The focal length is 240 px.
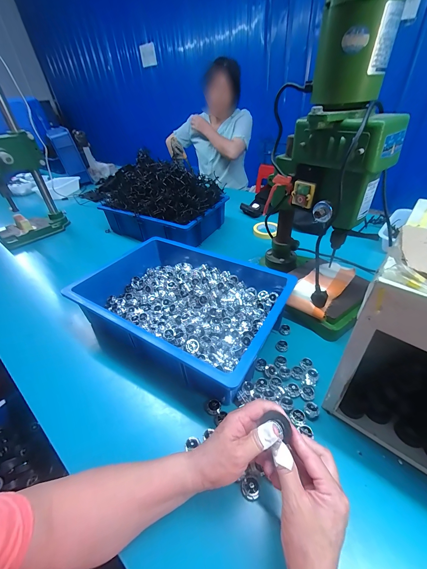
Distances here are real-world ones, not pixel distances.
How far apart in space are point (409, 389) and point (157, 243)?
658mm

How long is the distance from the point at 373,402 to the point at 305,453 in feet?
0.57

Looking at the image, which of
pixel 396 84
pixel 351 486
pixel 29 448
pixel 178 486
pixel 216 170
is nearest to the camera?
pixel 178 486

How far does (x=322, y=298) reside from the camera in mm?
515

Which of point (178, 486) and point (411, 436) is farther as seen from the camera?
point (411, 436)

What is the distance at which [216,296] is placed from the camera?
1.747 feet

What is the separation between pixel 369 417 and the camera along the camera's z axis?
38.5cm

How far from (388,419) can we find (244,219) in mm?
837

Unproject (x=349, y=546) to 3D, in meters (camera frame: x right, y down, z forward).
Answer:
(0.164, 0.315, 0.285)

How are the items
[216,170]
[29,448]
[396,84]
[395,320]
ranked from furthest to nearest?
[216,170] > [29,448] > [396,84] > [395,320]

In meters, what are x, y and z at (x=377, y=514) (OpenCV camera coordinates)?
(0.212, 0.300, 0.308)

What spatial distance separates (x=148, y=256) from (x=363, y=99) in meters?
0.62

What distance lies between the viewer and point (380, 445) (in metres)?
0.36

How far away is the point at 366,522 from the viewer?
0.30 meters

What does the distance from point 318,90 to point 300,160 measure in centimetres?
11.3

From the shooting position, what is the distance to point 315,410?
1.302 feet

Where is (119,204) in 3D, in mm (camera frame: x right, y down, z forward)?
(-380, -321, 955)

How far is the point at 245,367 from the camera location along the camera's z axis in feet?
1.19

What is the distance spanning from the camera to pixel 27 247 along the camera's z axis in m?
1.09

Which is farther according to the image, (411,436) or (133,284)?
(133,284)

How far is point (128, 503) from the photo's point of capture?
0.28m

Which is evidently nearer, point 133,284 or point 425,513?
point 425,513

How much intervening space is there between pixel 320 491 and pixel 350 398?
0.17 metres
